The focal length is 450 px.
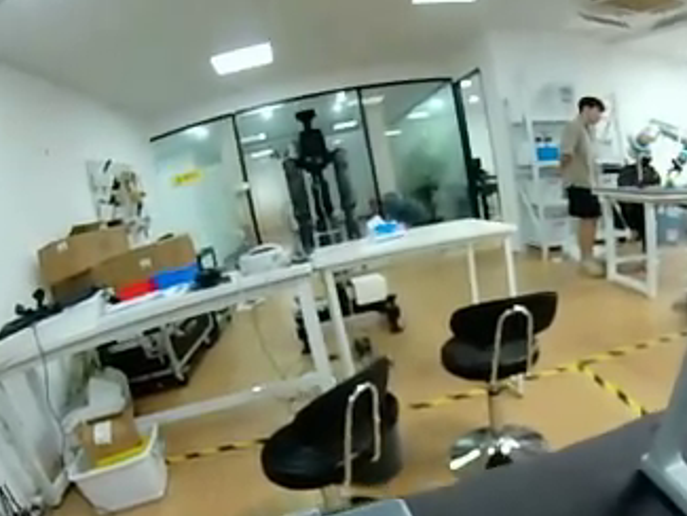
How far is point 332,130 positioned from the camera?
5.71 meters

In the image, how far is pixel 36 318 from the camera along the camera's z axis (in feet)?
5.23

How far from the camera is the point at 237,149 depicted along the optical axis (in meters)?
5.66

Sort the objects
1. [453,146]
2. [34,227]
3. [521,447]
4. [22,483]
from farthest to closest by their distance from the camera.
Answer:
[453,146] > [34,227] > [22,483] > [521,447]

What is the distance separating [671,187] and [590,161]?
69.5 centimetres

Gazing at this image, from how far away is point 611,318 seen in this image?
242.8 centimetres

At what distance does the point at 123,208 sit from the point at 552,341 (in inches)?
157.38

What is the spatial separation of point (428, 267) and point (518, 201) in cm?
125.3

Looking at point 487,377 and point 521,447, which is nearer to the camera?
point 487,377

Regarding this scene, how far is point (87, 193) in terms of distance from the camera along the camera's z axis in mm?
3535

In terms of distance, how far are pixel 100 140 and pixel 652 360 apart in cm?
478.4

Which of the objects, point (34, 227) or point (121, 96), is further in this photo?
point (121, 96)

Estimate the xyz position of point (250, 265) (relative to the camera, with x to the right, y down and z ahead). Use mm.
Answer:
(-345, 19, 1660)

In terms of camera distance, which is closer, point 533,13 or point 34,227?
point 34,227

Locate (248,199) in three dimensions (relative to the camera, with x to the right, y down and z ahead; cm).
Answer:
(-123.0, -79.1, 576.6)

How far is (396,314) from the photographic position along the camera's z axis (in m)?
2.99

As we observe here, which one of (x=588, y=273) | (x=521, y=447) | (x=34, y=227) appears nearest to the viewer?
(x=521, y=447)

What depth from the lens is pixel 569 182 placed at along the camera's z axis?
3.40 metres

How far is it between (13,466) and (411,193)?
5276mm

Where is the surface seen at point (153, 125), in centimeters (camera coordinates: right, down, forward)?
(-252.6, -189.1, 549.9)

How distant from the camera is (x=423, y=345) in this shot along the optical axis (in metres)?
2.64

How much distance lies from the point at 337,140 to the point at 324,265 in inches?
174.10

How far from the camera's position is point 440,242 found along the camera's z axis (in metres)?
1.64
